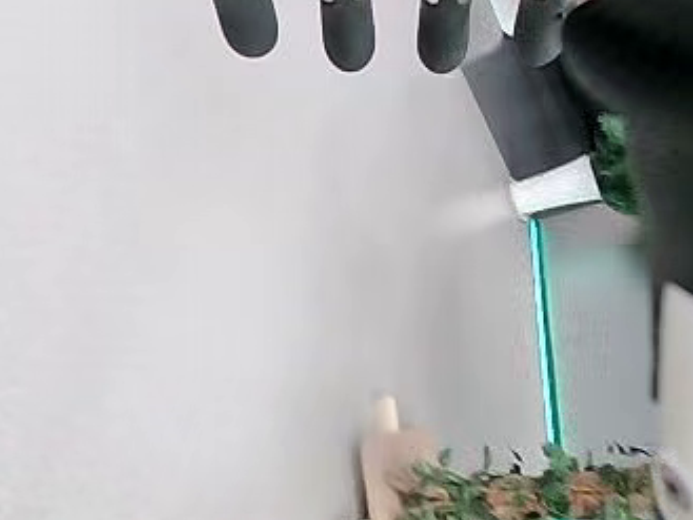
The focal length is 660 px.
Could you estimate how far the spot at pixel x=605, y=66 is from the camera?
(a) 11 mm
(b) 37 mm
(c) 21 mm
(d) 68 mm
d
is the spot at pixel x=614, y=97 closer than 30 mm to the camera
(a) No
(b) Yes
a
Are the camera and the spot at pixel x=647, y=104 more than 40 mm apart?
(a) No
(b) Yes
b
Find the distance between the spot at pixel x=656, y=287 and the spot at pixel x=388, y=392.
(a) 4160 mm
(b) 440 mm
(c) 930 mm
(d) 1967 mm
c
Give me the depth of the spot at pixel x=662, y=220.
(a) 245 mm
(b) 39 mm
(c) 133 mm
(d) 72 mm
d
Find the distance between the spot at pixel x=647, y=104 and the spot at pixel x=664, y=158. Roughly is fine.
7 mm
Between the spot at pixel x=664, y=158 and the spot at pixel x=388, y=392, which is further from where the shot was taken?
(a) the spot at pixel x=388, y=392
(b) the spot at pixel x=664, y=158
a
